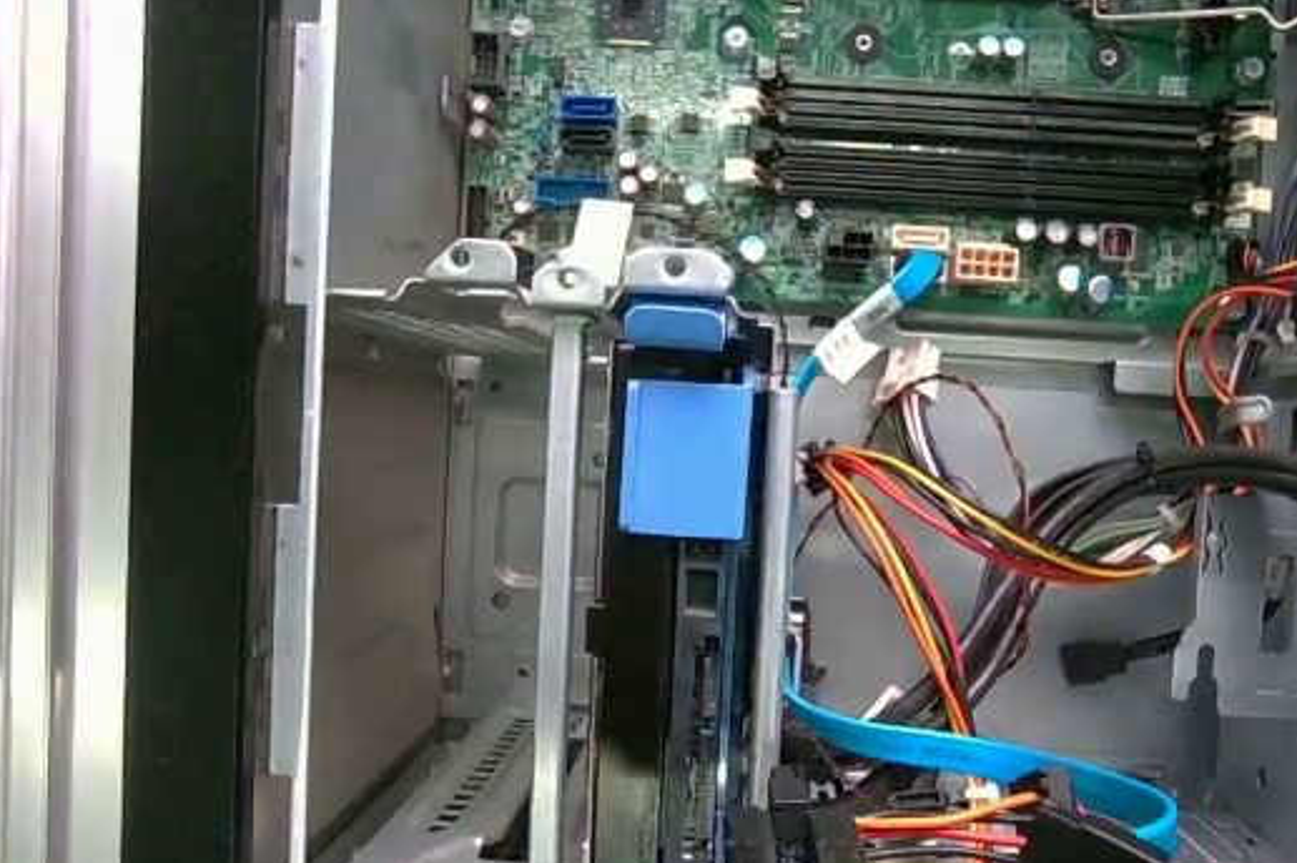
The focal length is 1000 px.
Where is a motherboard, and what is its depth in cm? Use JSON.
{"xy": [831, 66], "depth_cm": 30.5}
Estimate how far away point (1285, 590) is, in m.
0.27
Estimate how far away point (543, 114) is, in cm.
30.6
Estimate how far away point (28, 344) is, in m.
0.33
